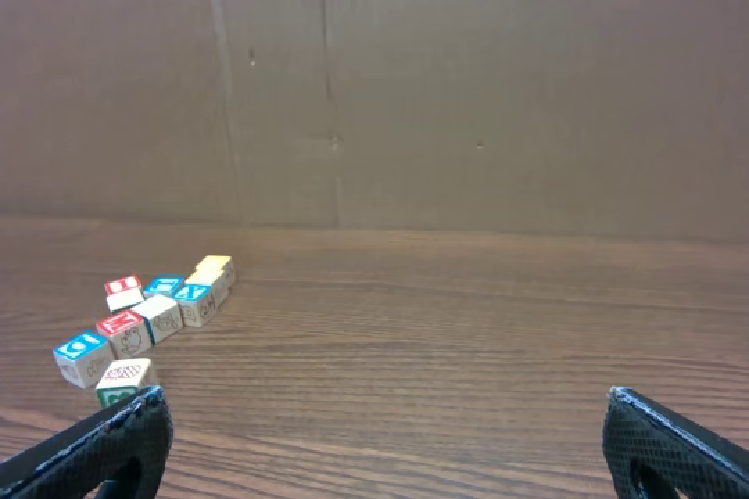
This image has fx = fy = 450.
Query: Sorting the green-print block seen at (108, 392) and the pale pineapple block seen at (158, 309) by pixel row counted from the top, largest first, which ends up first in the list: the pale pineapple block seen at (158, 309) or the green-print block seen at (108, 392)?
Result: the green-print block
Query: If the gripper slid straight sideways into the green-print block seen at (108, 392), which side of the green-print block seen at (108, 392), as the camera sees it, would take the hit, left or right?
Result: right
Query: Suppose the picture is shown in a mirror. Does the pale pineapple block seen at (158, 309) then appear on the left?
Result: no
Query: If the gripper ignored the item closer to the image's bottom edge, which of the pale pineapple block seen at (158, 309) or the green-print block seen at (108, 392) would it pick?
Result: the pale pineapple block
